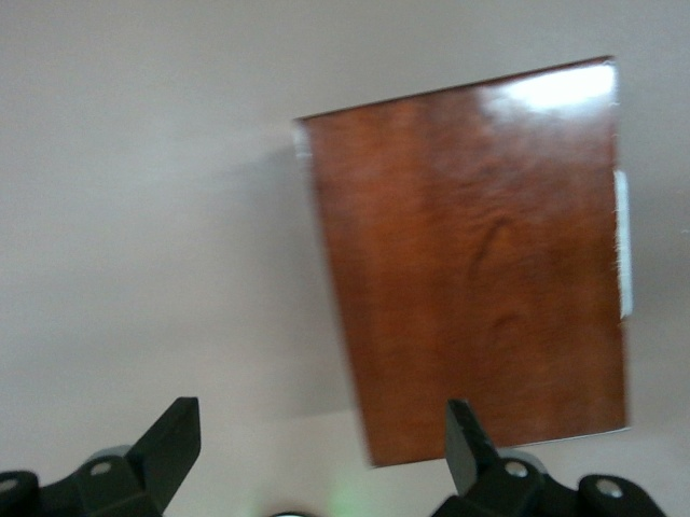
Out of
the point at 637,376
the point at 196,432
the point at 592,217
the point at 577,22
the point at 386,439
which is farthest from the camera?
the point at 637,376

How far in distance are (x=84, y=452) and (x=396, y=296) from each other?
63.4 cm

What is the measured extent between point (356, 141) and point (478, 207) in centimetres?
11.7

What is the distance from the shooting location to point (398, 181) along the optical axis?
0.353m

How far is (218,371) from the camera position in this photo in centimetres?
63.8

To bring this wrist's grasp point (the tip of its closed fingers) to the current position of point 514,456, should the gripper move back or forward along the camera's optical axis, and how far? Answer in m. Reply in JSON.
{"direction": "back", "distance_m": 0.048}

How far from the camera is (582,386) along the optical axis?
1.281ft

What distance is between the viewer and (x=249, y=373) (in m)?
0.637

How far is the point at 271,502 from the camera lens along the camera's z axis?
693mm

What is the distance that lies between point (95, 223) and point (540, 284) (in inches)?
22.85

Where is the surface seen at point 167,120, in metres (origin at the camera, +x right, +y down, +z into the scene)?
(-0.241, -0.191, 0.553)

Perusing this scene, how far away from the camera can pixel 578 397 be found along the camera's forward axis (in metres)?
0.393

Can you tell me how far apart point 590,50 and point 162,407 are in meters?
0.786

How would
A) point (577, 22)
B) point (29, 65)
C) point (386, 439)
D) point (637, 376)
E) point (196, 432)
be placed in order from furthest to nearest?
point (637, 376) → point (29, 65) → point (577, 22) → point (386, 439) → point (196, 432)

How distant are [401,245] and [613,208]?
181 millimetres

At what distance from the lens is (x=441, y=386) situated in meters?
0.396

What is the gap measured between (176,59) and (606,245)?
0.539 m

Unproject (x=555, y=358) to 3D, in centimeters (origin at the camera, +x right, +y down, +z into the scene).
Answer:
(19.2, 8.8, 38.5)

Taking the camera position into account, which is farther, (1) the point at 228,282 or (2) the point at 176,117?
(1) the point at 228,282

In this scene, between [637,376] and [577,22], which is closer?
[577,22]

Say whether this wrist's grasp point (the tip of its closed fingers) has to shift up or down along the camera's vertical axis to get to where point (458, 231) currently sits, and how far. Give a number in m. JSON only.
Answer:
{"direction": "up", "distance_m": 0.090}

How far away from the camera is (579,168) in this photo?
13.52 inches

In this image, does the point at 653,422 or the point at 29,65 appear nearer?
the point at 29,65

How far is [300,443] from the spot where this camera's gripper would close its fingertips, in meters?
0.551

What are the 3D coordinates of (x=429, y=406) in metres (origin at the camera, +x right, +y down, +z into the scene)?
(0.078, 0.138, 0.402)

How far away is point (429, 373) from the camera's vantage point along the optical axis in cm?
39.3

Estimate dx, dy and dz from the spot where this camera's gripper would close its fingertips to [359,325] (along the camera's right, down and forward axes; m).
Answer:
(0.021, -0.005, 0.221)
